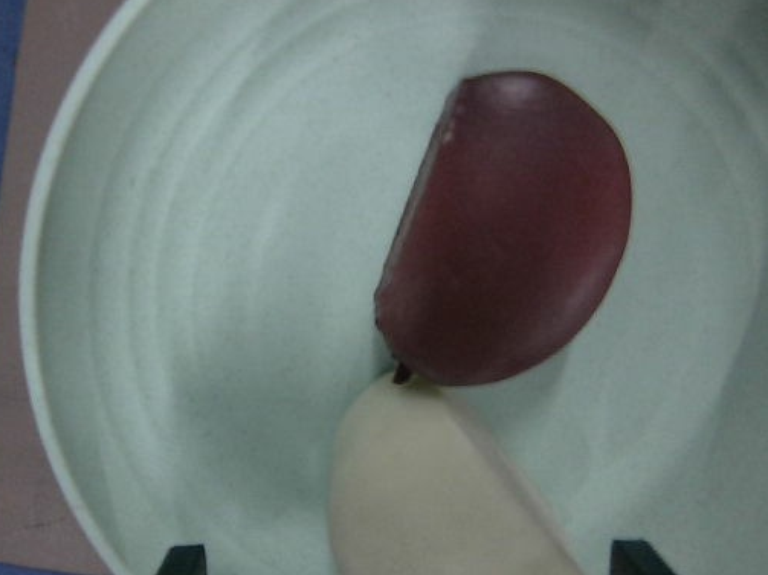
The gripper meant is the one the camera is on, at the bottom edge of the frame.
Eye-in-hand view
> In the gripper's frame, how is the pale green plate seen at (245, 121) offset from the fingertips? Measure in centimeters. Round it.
4 cm left, then 10 cm up, then 1 cm forward
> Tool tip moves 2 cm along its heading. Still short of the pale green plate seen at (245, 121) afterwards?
no
